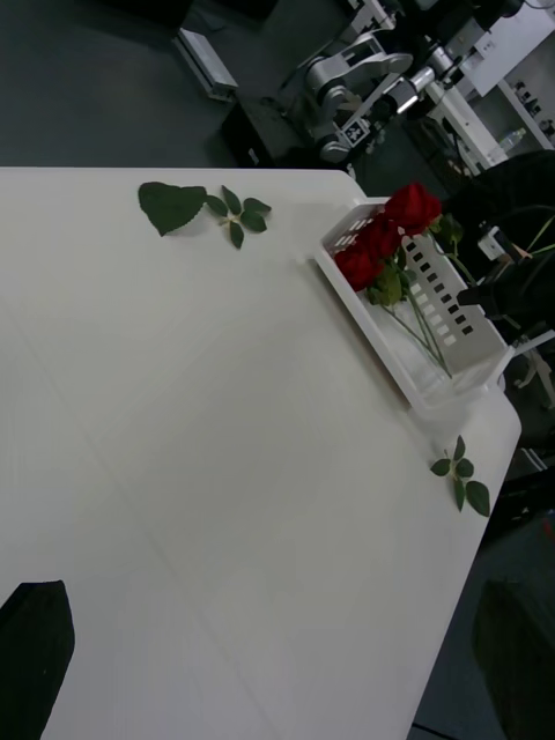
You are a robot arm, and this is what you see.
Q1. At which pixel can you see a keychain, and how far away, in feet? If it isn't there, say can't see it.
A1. can't see it

Q2. Can the camera see the red flowers right now? True or false?
A2. True

Q3. Estimate, in the real 3D scene, the distance from the point at 213,217 to the point at 78,31.
A3. 6.7 feet

Q4. Is the point at 209,26 out past 7 feet from the camera? True or false?
A4. True

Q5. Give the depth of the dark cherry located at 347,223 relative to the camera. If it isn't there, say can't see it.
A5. can't see it

